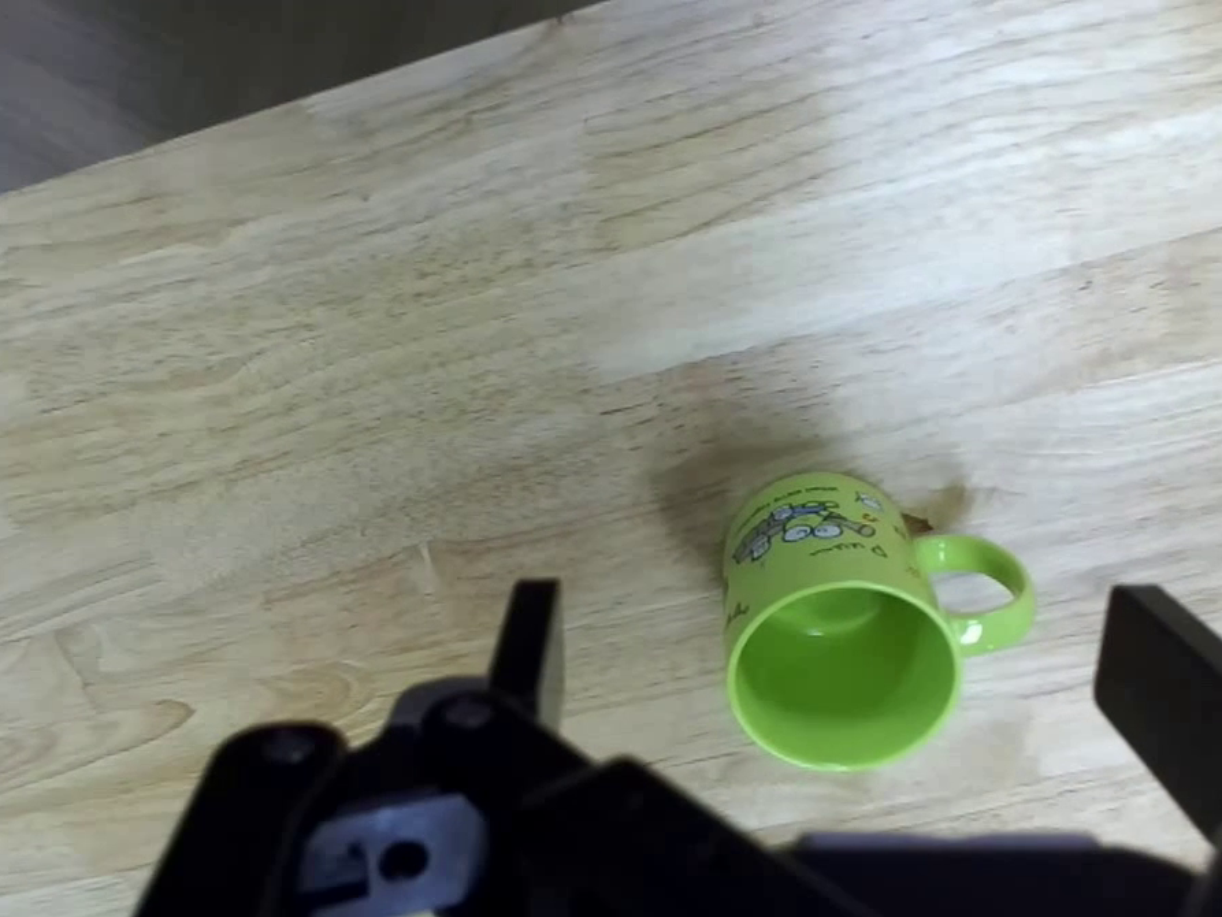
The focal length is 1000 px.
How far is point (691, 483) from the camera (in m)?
0.438
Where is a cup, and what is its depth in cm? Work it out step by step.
Location: (846, 641)
Edges: (790, 760), (904, 524)
Span in pixels = sqrt((904 - 790)^2 + (760 - 524)^2) = 262 px
Actual span: about 10.2 cm
Distance from the camera = focal length * actual span / span in pixels = 1000 * 10.2 / 262 = 38.9 cm
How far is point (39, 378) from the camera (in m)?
0.430
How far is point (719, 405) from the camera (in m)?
0.422
